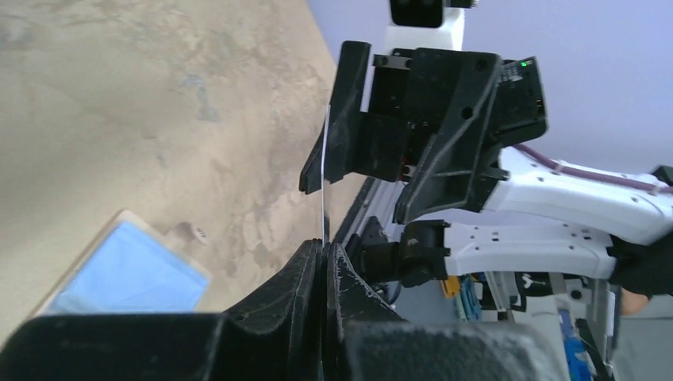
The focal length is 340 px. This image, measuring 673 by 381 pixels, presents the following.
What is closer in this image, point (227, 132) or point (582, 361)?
point (227, 132)

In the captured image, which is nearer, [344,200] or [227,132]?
[227,132]

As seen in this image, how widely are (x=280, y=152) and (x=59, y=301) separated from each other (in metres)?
0.292

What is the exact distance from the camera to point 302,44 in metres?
0.576

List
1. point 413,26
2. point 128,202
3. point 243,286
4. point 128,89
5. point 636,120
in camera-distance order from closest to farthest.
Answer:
point 413,26, point 128,202, point 128,89, point 243,286, point 636,120

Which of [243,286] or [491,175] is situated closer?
[491,175]

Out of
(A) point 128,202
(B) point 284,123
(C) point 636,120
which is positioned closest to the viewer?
(A) point 128,202

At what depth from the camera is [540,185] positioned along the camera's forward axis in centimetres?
34.2

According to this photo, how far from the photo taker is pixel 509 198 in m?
0.349

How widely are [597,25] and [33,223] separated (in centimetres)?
73.2

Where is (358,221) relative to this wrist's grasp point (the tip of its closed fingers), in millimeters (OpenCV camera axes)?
(37, 26, 461)

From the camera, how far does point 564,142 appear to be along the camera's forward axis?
0.634 meters

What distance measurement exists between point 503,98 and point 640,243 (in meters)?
0.239

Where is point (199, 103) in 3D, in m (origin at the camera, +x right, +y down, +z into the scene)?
(-0.153, -0.097, 0.365)

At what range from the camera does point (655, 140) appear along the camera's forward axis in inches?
22.91

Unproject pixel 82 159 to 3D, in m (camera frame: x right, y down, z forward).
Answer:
(-0.200, -0.026, 0.259)

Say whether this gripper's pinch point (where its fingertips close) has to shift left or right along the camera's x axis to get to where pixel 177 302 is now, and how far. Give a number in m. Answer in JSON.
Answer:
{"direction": "left", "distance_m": 0.134}

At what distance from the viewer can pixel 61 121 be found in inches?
9.95

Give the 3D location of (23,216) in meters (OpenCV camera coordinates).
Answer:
(-0.211, 0.015, 0.223)

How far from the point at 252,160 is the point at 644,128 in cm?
65.2

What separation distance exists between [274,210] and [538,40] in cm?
51.4

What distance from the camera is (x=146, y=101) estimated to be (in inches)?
12.34

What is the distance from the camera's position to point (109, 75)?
29.0 cm

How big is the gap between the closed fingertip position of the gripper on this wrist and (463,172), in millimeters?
130

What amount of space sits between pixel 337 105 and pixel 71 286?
0.734 feet

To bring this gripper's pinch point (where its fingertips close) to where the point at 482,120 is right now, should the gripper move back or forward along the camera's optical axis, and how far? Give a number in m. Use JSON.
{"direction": "forward", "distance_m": 0.077}

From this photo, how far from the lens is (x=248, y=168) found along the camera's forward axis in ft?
1.335
